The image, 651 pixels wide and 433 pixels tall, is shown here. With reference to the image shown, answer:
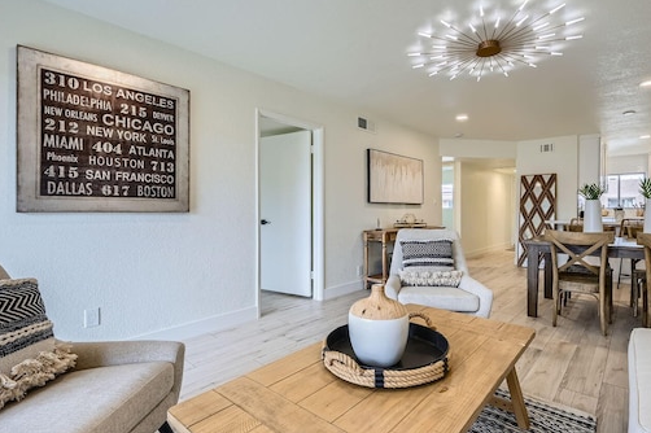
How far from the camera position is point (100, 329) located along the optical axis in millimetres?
2451

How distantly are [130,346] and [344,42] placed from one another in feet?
7.79

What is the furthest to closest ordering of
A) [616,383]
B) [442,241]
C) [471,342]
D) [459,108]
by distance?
[459,108] → [442,241] → [616,383] → [471,342]

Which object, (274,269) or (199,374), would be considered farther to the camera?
(274,269)

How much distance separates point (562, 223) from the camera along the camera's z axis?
16.9ft

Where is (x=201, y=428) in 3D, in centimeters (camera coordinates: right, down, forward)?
(-32, 55, 93)

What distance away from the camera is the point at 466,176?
710cm

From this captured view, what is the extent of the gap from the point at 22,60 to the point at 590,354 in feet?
13.4

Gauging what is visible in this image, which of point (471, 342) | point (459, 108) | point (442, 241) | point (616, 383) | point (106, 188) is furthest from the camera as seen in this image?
point (459, 108)

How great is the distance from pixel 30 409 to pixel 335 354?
3.00ft

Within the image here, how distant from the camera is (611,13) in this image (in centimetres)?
209

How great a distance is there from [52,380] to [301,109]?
3.07 metres

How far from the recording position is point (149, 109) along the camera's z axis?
2600mm

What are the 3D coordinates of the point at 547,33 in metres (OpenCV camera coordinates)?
(1.56, -1.29, 2.33)

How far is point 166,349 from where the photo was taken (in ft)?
4.75

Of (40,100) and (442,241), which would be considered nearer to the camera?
(40,100)

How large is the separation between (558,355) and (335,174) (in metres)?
2.74

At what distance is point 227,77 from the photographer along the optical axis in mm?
3103

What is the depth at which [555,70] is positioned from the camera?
2981 millimetres

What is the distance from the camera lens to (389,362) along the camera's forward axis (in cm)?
117

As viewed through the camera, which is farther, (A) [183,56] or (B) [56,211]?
(A) [183,56]

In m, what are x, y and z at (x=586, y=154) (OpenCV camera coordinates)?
(4.27, -1.01, 5.41)

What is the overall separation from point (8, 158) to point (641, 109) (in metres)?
6.17
